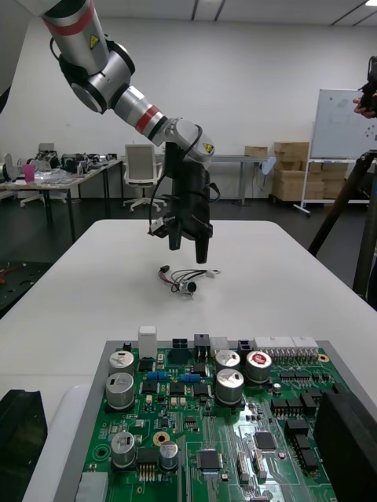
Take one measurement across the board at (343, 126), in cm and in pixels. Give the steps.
True size ≈ 85.1 cm
Opposite edges: (343, 158), (344, 90)
Size in the image = √((344 - 343)² + (158 - 90)²) = 68 px
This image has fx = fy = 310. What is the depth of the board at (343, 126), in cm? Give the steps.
Depth = focal length × true size / size in the image = 310 × 85.1 / 68 = 388.0 cm
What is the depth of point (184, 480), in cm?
15.6
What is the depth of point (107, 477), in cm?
15.1
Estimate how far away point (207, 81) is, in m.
4.520
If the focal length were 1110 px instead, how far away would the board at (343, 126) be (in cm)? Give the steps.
Depth = focal length × true size / size in the image = 1110 × 85.1 / 68 = 1389.1 cm
